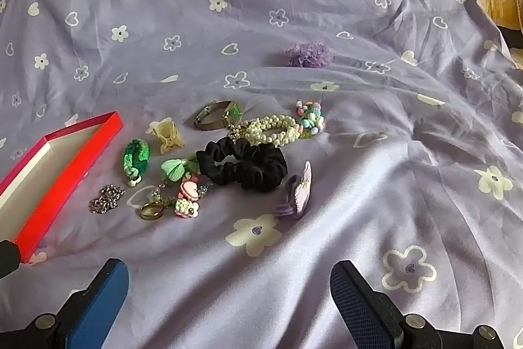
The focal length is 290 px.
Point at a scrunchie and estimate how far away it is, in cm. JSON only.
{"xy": [245, 162], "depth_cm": 28.0}
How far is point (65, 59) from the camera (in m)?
0.608
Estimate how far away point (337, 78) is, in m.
0.396
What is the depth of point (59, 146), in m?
0.493
